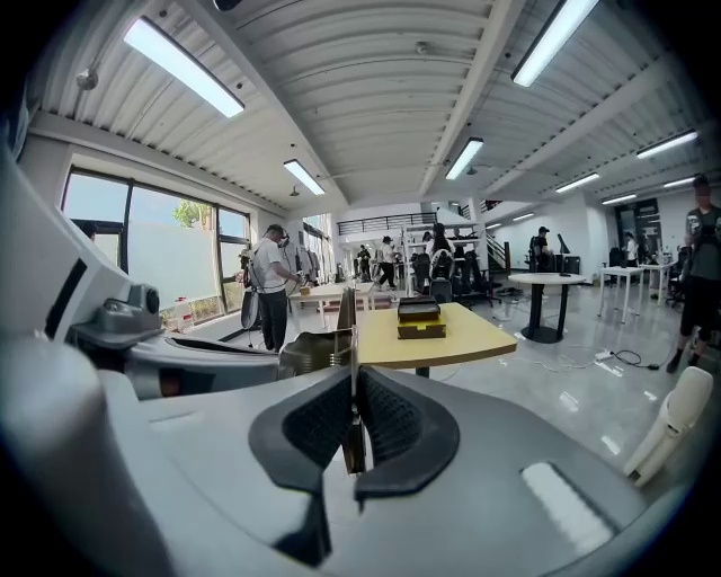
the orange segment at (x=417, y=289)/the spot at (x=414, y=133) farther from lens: Not found.
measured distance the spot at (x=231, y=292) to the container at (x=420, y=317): 40.3 feet.
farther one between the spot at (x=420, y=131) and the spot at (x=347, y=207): The spot at (x=347, y=207).
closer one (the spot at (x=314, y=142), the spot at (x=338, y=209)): The spot at (x=314, y=142).
